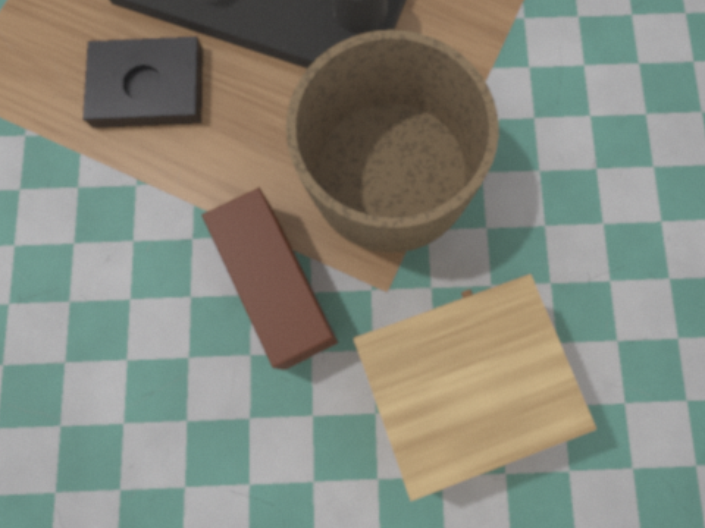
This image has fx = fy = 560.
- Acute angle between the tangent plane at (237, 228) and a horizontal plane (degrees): 0
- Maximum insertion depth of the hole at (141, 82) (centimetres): 0.5
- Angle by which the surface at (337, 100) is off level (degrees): 86
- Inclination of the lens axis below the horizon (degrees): 77
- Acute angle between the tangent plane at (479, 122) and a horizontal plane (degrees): 88
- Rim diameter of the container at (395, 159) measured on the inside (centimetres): 9.5
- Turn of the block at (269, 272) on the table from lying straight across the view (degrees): 64
